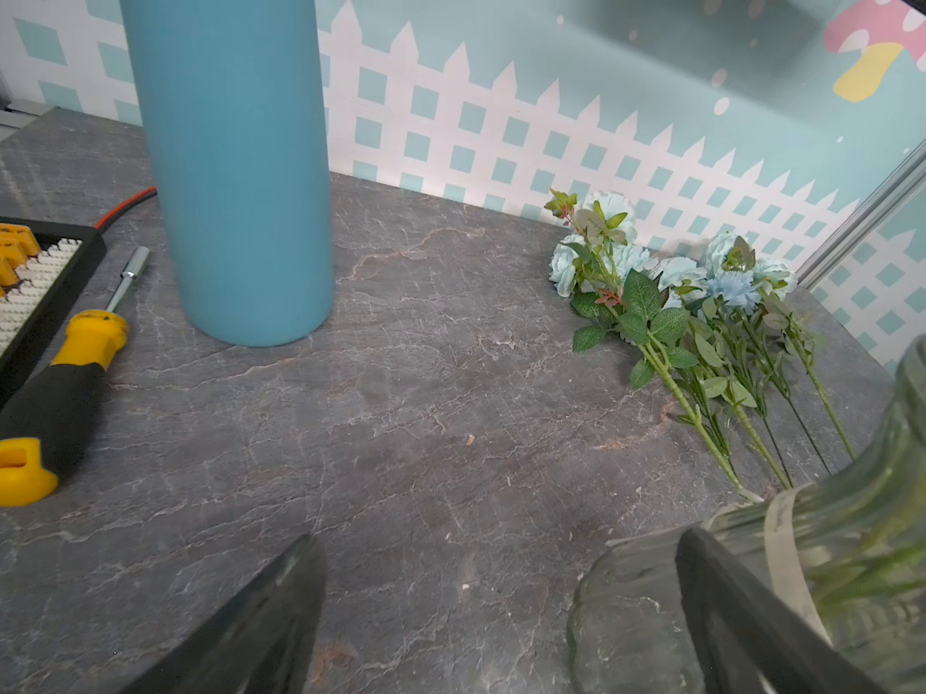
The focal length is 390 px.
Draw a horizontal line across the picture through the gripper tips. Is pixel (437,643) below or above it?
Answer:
Pixel (437,643) appears below the gripper tips in the picture.
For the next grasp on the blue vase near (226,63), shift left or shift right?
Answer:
From what I can see, left.
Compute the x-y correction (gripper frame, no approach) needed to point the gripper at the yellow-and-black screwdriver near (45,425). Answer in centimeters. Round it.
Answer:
Move 22 cm to the left and 3 cm down.
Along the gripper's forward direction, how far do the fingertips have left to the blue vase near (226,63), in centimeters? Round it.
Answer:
About 14 cm.
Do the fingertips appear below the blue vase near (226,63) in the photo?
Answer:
Yes.
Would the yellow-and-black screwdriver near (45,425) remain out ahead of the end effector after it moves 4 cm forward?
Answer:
Yes.
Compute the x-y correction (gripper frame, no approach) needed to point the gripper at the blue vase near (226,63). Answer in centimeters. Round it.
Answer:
In the gripper's own frame, pointing the fingers straight at the blue vase near (226,63) calls for a shift of 12 cm to the left and 11 cm up.
